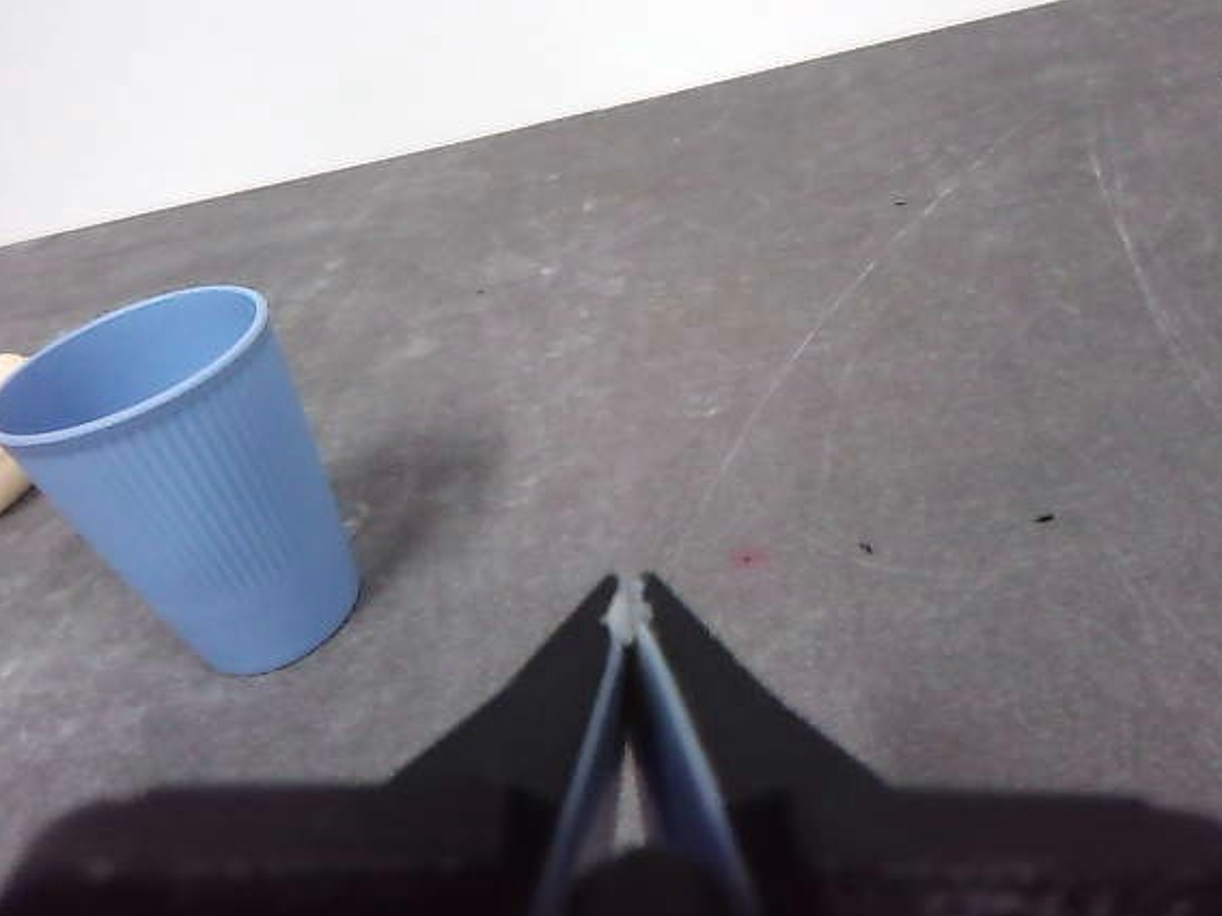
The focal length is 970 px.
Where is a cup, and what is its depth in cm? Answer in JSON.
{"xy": [156, 423], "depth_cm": 25.0}
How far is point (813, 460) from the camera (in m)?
0.334
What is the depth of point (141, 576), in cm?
27.7
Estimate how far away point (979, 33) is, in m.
0.657
